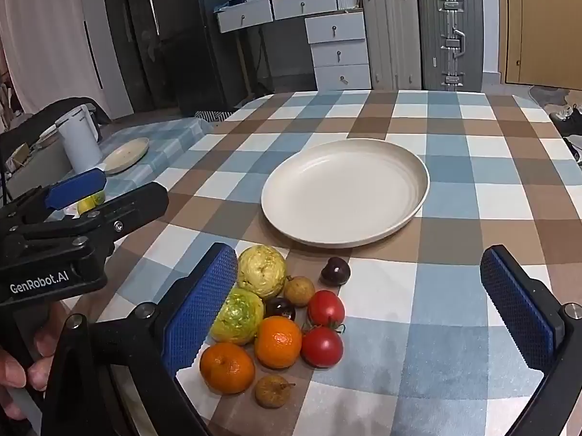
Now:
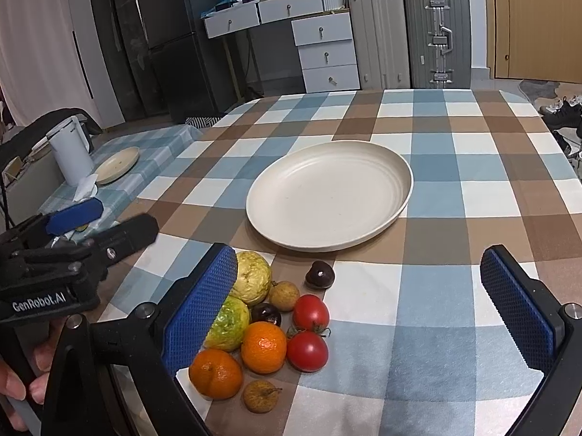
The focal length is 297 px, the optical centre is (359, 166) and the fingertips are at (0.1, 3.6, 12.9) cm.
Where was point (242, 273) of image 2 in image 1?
[257, 267]
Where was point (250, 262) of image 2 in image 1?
[266, 256]
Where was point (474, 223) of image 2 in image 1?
[488, 225]
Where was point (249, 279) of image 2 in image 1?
[265, 273]
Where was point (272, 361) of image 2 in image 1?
[286, 356]
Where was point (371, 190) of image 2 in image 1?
[386, 189]
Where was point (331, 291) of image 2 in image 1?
[346, 287]
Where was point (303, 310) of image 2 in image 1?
[319, 305]
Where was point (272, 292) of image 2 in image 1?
[287, 287]
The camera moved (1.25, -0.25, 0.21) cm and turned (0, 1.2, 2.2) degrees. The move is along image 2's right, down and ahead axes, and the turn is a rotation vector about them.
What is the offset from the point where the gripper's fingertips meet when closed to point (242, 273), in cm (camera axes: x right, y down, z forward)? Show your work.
In image 1: (257, 267)
Lens distortion: too large to triangulate
Depth by eye: about 24.3 cm
Right of the camera: about -10.6 cm
Down from the camera: about 9.7 cm
From the fingertips = (right, down, depth) - fingertips = (-10.6, 9.7, 24.3) - (0.1, 3.6, 12.9) = (-10.7, 6.1, 11.4) cm
If I closed now, would that point be between the fingertips? no
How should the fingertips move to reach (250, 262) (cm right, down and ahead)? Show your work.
In image 1: (266, 256)
Lens distortion: too large to triangulate
Depth by eye: about 25.5 cm
Right of the camera: about -10.2 cm
Down from the camera: about 9.0 cm
From the fingertips = (right, down, depth) - fingertips = (-10.2, 9.0, 25.5) - (0.1, 3.6, 12.9) = (-10.3, 5.4, 12.6) cm
If I closed now, would that point be between the fingertips? no
